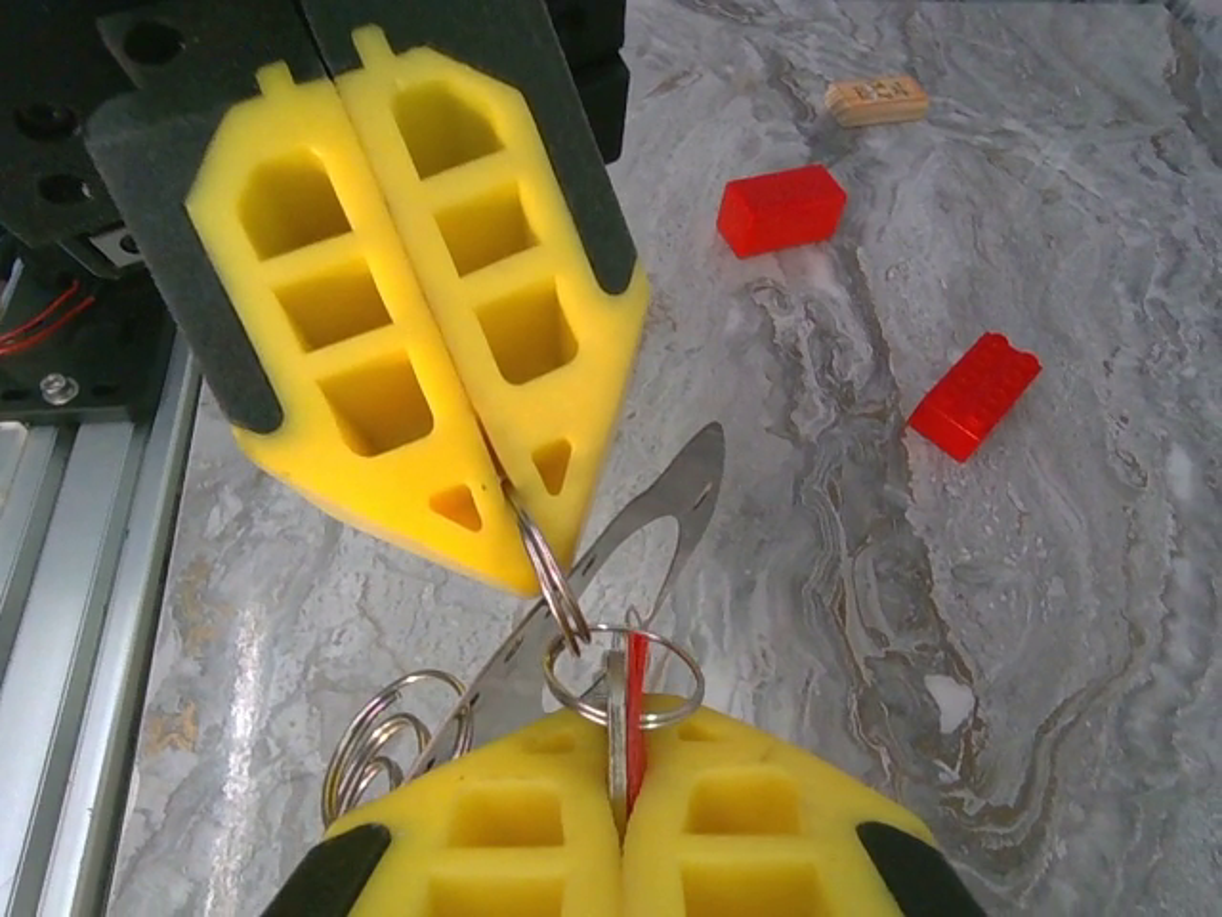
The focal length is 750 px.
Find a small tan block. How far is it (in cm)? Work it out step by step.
Location: (875, 100)
Edge pixels: (825, 106), (926, 97)
Size in the image = √((926 − 825)² + (106 − 97)²) = 101 px
True size ≈ 6.7 cm
Distance = focal length × true size / size in the image = 750 × 6.7 / 101 = 49.8 cm
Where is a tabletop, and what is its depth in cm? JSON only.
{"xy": [1072, 631], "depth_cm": 30.2}
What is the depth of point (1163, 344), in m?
0.397
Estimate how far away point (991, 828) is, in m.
0.259
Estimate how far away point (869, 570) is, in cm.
30.9
